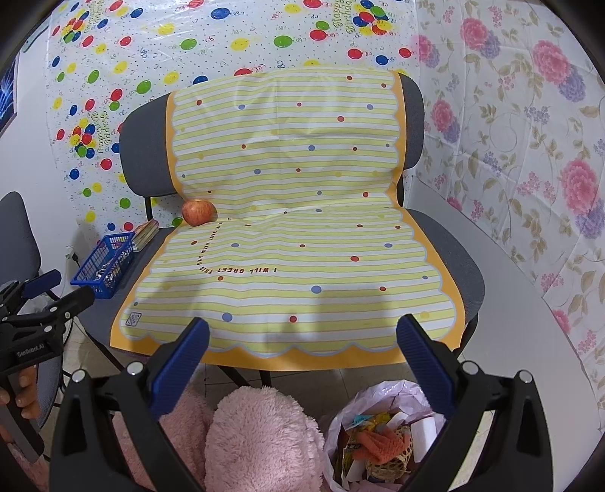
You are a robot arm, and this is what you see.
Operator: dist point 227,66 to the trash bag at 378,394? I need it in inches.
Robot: 34.6 in.
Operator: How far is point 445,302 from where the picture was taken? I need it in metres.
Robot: 0.296 m.
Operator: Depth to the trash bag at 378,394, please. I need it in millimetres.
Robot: 374 mm.
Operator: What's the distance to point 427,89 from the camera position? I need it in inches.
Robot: 22.1 in.
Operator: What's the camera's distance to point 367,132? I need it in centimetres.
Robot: 46.3 cm.
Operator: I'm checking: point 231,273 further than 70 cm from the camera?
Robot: Nope.
